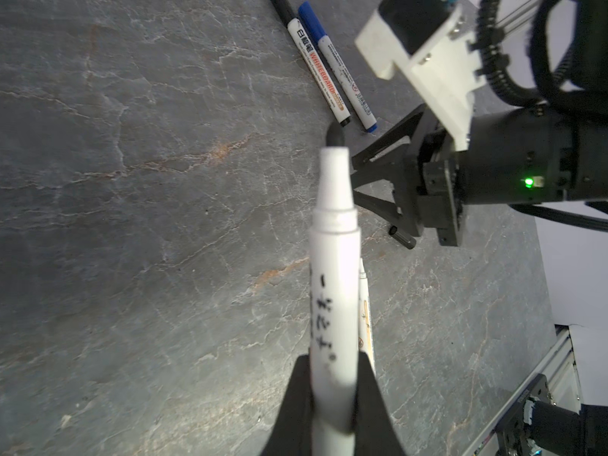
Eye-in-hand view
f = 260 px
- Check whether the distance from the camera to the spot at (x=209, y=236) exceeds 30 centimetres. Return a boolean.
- false
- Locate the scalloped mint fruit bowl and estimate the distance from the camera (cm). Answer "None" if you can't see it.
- None
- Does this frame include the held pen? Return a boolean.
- true
